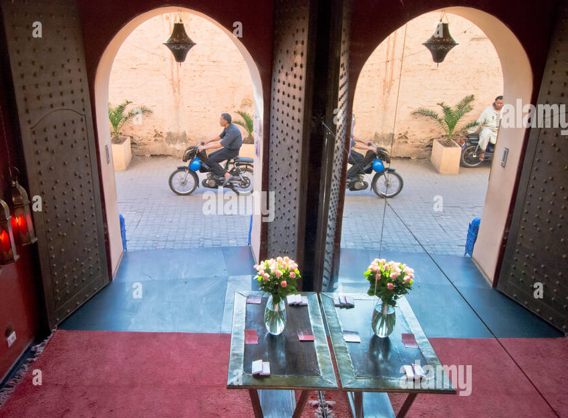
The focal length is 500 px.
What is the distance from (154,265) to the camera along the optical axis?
8.34 metres

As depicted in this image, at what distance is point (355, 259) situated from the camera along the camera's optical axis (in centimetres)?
890

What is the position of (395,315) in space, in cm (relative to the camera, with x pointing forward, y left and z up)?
(542, -117, -114)

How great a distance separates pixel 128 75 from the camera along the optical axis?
1489 centimetres

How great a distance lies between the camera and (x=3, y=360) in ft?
17.5

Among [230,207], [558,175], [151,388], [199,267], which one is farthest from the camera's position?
[230,207]

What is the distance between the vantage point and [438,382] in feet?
15.2

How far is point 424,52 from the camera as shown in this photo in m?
15.5

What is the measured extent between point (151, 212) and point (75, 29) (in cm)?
537

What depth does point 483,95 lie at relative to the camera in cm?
1610

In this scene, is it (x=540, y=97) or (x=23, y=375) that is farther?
(x=540, y=97)

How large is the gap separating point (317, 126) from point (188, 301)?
320 centimetres

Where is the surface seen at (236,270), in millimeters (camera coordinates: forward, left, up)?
(8294, 797, -1031)

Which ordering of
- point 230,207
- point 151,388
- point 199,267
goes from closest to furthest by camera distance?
point 151,388, point 199,267, point 230,207

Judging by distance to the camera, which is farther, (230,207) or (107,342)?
(230,207)

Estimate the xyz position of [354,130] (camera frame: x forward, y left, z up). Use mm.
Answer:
(15617, -2095, 2349)

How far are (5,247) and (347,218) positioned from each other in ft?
25.3

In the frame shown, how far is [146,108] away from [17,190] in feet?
35.6

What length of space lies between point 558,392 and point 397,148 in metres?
11.6

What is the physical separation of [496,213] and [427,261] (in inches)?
58.9

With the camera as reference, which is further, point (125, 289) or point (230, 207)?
point (230, 207)

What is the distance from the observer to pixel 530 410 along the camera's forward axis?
549 centimetres

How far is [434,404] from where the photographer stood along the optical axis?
5552 mm
